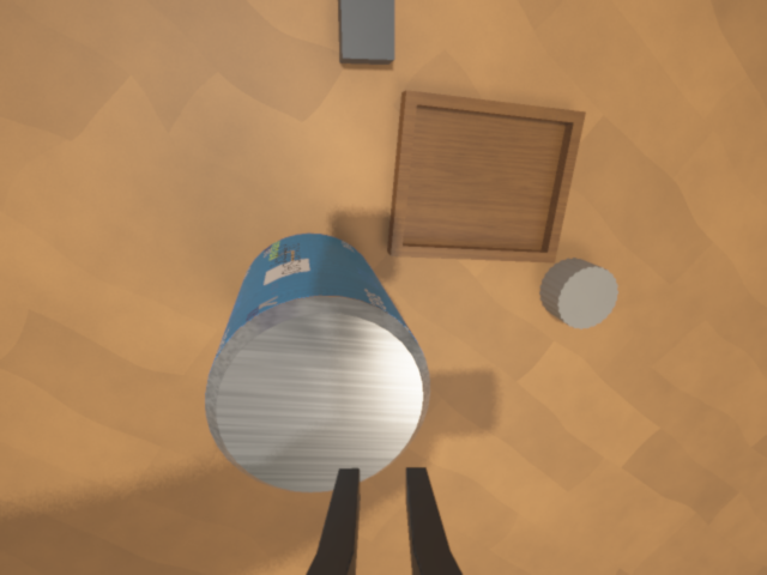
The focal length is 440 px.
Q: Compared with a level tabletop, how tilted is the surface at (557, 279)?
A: roughly 90°
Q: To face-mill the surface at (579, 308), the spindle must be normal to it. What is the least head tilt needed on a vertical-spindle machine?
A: roughly 0°
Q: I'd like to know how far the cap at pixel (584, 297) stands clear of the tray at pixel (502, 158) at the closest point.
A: roughly 7mm
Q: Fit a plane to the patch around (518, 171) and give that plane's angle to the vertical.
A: roughly 90°
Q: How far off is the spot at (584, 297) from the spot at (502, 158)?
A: roughly 93mm
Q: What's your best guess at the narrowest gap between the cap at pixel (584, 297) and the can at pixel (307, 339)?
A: roughly 102mm
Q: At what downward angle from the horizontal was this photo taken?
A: roughly 69°
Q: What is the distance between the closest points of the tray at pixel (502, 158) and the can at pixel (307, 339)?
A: roughly 12mm
